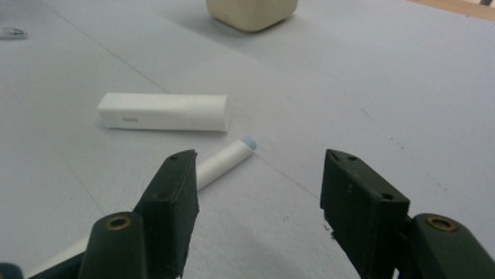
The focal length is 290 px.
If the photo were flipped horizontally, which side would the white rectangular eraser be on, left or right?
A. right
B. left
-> A
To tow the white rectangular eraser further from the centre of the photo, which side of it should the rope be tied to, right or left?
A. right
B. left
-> B
